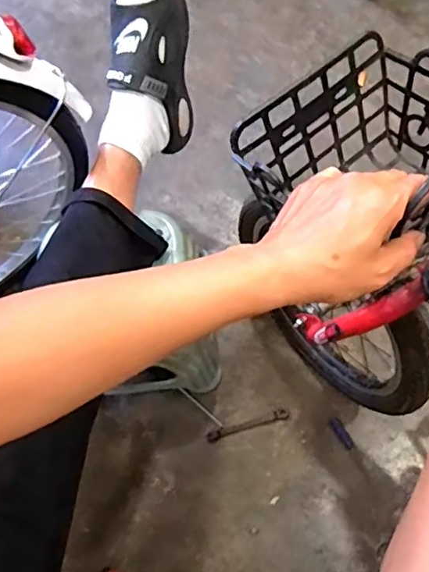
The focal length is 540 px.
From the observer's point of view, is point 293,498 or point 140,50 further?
point 293,498

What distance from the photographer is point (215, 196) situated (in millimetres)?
1082

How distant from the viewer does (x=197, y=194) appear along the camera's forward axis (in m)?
1.08

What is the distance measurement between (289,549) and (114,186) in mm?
627

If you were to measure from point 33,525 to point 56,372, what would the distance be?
0.35m

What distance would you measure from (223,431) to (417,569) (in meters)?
0.60

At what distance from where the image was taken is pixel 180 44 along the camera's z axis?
78.7cm

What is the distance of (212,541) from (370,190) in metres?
0.68

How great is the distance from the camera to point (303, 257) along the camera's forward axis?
1.190 feet

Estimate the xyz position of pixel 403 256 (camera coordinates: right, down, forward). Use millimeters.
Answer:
(136, -21, 387)

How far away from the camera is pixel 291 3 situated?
1.26 m

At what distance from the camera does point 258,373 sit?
959 mm

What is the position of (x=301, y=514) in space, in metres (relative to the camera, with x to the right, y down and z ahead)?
(0.142, 0.375, 0.862)

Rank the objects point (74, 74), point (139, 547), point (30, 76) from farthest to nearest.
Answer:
point (74, 74) > point (139, 547) > point (30, 76)

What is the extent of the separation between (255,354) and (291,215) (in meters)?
0.61

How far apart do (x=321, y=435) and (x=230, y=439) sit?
0.16m

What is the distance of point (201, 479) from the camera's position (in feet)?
2.90

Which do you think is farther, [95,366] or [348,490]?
[348,490]

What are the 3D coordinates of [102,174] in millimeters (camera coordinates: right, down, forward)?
(-157, -156, 785)

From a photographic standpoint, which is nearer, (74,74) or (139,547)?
(139,547)

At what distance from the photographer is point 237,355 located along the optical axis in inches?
38.28

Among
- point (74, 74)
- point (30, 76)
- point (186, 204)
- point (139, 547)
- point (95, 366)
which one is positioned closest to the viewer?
point (95, 366)

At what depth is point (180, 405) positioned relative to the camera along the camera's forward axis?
93.9 centimetres
